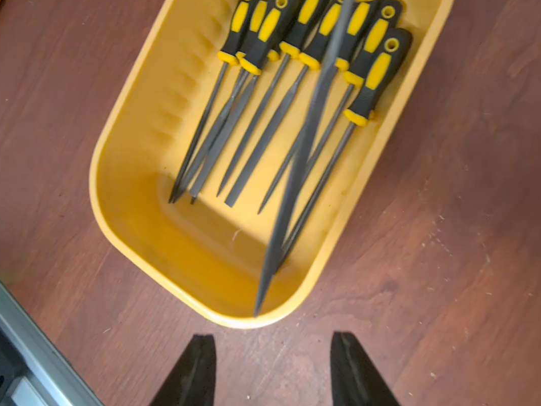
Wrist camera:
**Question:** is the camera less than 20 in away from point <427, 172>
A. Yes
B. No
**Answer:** A.

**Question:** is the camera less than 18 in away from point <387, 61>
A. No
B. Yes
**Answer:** B.

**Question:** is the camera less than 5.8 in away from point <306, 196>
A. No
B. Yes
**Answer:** A.

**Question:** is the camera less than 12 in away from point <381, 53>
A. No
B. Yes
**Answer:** B.

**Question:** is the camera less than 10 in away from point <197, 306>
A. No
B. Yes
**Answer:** B.

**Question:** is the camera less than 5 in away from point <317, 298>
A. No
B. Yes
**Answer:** A.

